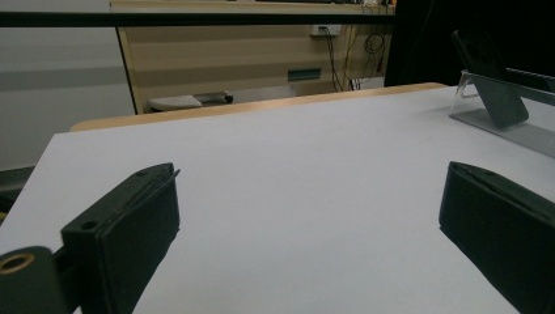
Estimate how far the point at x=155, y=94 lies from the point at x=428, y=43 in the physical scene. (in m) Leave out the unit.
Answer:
1.382
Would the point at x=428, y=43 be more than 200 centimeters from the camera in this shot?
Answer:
Nope.
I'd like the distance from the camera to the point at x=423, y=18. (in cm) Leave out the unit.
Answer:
136.4
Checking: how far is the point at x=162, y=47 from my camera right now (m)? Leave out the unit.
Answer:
1.287
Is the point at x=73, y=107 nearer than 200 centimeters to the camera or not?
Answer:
Yep.
